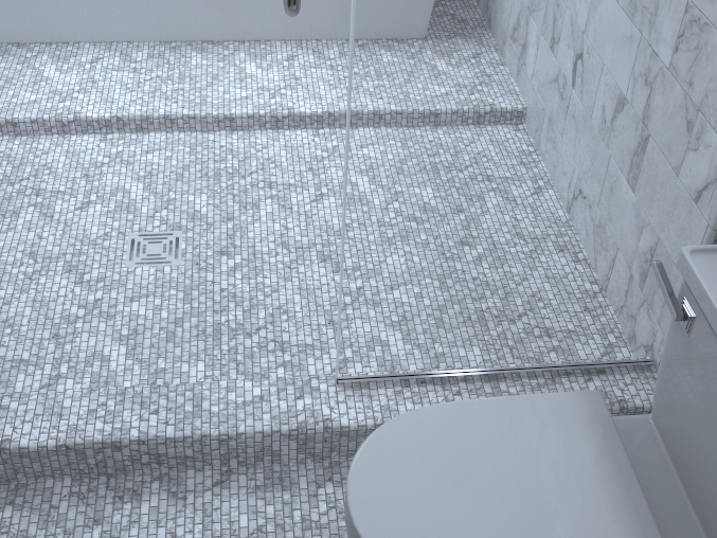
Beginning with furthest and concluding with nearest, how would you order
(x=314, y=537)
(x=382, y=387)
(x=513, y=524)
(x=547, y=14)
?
(x=547, y=14)
(x=382, y=387)
(x=314, y=537)
(x=513, y=524)

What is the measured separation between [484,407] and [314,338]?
2.04 meters

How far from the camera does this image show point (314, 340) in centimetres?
353

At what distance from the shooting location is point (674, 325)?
1.49 m

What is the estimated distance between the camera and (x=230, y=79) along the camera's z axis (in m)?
4.10

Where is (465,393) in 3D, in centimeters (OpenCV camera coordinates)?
(23, 27, 202)

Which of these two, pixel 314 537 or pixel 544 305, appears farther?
pixel 544 305

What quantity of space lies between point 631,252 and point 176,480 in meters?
2.73

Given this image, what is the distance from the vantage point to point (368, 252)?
3759 mm

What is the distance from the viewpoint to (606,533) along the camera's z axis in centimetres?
136

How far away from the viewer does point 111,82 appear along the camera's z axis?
3994 millimetres

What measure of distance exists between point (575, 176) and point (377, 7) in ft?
4.09

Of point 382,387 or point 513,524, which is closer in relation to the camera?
point 513,524

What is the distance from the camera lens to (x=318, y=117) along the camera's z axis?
160 inches

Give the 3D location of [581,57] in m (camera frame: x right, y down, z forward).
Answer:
(1.01, -0.95, 4.18)

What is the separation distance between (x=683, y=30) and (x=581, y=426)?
9.51 feet

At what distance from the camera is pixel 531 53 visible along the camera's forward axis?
4437mm

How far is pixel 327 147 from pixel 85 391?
1452mm

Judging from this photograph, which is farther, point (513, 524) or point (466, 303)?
point (466, 303)

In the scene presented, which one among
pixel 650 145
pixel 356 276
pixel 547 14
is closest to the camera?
pixel 356 276

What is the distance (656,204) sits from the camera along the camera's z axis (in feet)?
13.2

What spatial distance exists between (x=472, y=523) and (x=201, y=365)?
2.14m

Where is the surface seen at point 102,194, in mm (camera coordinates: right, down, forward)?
(-992, -290, 3641)
